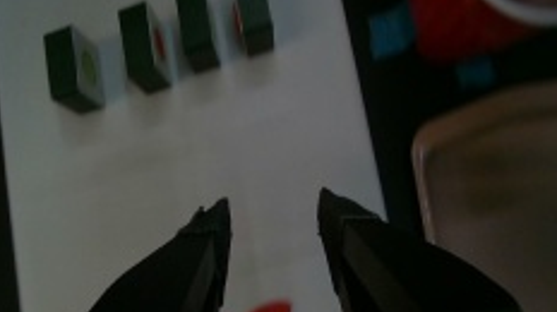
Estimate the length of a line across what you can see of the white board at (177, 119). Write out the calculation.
True span ≈ 27.2 cm
Opposite edges: (2, 138), (360, 100)
Apparent span = √((360 − 2)² + (138 − 100)²) = 360 px
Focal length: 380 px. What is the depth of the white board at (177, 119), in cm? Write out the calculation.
Distance = focal length × true span / apparent span = 380 × 27.2 / 360 = 28.7 cm
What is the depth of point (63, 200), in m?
0.28
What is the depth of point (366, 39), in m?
0.27
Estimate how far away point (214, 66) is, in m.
0.28
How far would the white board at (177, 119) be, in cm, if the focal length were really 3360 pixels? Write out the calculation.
Distance = focal length × true span / apparent span = 3360 × 27.2 / 360 = 253.9 cm
